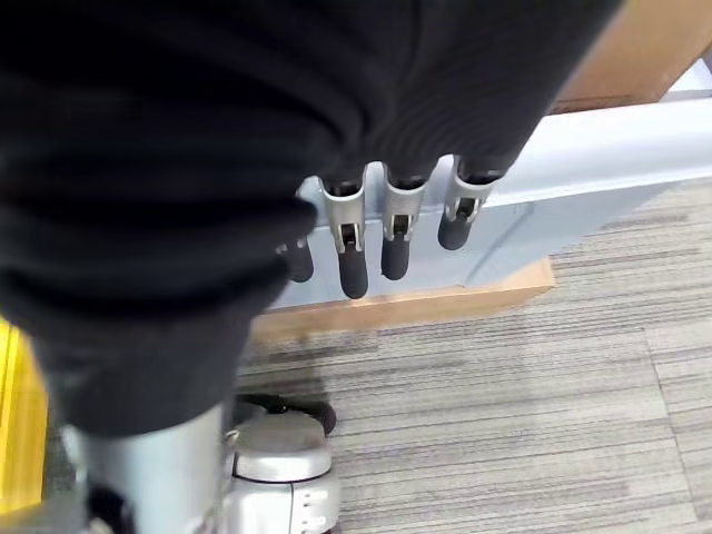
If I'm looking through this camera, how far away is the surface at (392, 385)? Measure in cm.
52.6 cm
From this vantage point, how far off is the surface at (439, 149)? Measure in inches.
3.3 in
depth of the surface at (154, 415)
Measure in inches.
2.6 in
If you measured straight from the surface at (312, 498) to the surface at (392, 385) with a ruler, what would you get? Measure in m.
0.268 m
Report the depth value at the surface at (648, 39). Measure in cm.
11.7 cm
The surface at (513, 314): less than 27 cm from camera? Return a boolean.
false
